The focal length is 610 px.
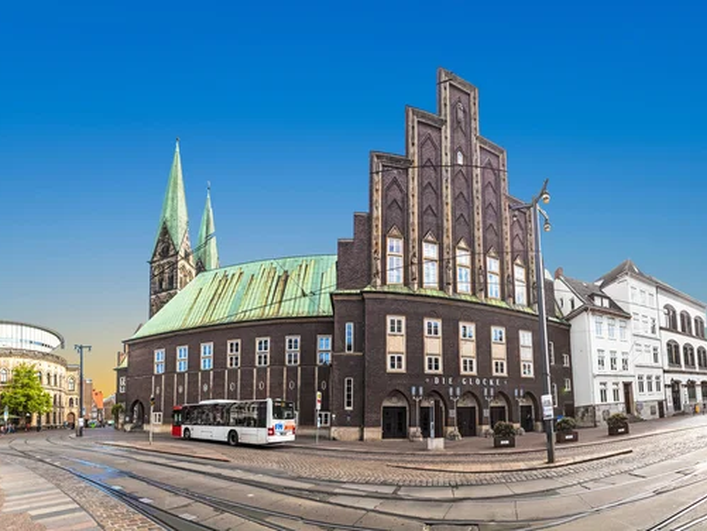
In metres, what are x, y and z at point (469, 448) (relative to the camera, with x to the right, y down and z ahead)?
(6.60, 10.42, 35.09)

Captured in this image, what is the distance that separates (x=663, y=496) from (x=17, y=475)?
73.9 ft

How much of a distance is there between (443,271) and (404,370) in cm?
838

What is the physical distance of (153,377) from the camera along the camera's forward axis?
196ft

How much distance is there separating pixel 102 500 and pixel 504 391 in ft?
118

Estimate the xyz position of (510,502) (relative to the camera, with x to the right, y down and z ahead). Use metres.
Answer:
(4.20, 6.34, 16.52)

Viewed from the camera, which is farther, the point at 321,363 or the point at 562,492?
the point at 321,363

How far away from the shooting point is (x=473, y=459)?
28494 mm

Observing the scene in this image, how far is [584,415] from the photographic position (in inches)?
2249

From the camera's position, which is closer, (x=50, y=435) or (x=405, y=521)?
(x=405, y=521)

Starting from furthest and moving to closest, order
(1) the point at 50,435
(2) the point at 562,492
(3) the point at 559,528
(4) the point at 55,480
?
(1) the point at 50,435 → (4) the point at 55,480 → (2) the point at 562,492 → (3) the point at 559,528

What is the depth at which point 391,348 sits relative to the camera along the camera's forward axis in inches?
1677

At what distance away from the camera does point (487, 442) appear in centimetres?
3924

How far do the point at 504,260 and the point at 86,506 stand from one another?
40.3 m

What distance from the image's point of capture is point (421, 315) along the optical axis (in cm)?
4413

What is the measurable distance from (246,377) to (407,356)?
15.7 m

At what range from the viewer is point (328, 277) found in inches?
2147

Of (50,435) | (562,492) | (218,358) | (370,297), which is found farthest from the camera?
(50,435)

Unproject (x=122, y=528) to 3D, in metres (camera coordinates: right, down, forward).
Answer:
(-5.15, 5.86, 13.60)

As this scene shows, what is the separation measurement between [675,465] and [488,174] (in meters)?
32.7

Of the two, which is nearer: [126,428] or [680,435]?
[680,435]

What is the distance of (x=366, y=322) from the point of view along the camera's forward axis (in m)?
42.4

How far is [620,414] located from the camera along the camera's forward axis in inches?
1603
